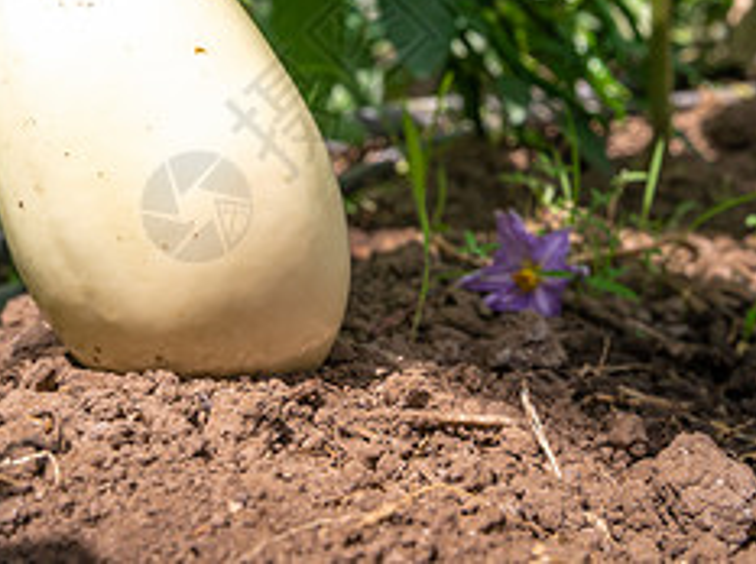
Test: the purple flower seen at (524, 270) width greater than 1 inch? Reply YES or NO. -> YES
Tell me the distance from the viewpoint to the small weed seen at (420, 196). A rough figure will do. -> 27 inches
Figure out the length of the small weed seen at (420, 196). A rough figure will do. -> 4 inches
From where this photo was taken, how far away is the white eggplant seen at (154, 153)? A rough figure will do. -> 22 inches
